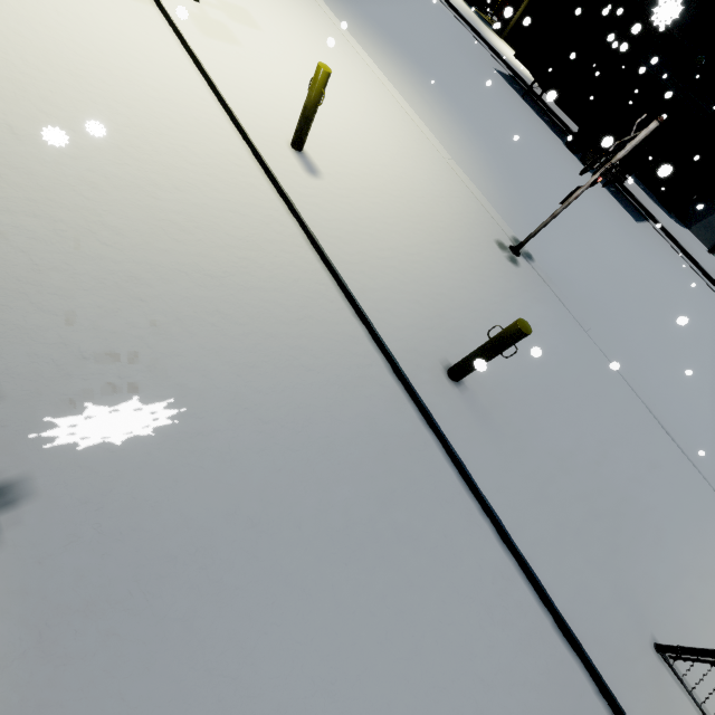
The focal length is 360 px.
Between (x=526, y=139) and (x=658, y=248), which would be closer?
(x=526, y=139)

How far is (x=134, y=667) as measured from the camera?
2.19 metres

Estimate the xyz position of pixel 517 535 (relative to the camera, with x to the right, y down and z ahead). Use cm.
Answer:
(173, 193, 386)

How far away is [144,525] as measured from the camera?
2.54 metres

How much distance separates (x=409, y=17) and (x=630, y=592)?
20.8 metres

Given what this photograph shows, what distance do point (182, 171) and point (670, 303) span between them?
15.1m

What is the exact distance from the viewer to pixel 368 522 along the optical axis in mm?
3326

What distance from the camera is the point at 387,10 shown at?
14.2m

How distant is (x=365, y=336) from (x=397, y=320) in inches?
20.5

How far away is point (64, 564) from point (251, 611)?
1255mm

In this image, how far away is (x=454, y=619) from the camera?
3.25m

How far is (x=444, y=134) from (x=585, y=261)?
5.43 meters

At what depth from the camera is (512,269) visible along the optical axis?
7121 mm

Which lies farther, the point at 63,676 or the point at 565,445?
the point at 565,445

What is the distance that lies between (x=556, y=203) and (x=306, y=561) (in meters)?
13.2

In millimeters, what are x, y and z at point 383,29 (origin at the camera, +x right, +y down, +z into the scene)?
(921, -11508, 12547)

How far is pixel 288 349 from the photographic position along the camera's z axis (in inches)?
152

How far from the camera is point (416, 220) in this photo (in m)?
6.29

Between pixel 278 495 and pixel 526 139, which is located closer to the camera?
pixel 278 495

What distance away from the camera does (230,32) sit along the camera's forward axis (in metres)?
6.55

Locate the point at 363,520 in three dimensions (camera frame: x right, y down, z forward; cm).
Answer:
(6, 151, 331)

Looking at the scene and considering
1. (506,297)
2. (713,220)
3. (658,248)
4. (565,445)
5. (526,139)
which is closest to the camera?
(565,445)

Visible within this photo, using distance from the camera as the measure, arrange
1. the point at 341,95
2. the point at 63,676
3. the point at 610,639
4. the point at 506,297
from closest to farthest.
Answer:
the point at 63,676 < the point at 610,639 < the point at 506,297 < the point at 341,95
